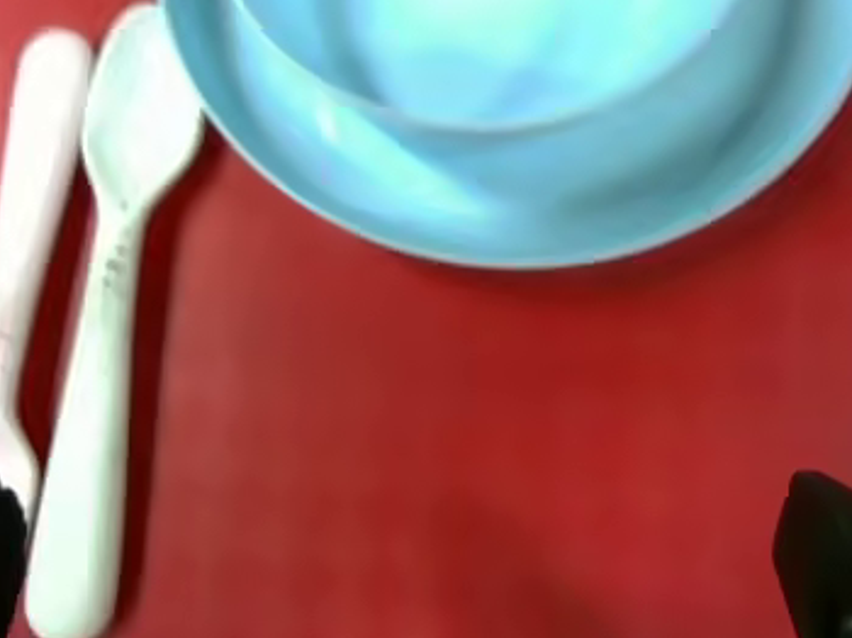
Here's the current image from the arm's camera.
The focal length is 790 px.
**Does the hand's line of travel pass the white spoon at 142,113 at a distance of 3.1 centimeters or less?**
no

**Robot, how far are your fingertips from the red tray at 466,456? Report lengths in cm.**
10.1 centimeters

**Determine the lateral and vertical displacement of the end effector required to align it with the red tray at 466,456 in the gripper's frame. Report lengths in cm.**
1.6 centimeters to the right; 6.1 centimeters down

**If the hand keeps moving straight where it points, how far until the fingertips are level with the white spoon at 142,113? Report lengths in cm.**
13.0 centimeters

